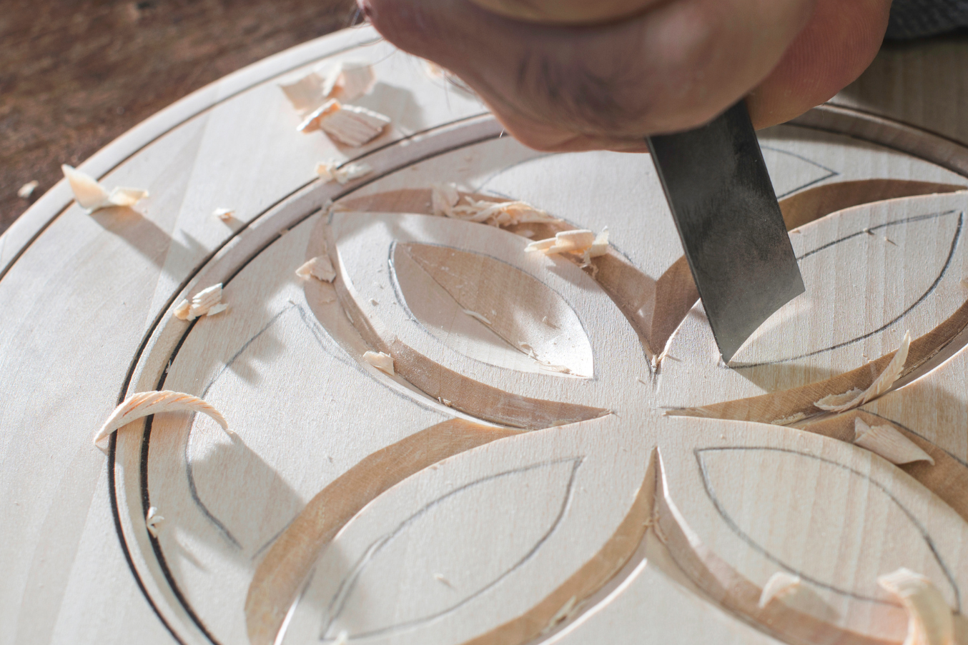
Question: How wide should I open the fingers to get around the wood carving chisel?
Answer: Around 0.014 metres, I'd say.

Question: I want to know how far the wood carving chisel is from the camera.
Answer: I'd estimate 0.199 metres.

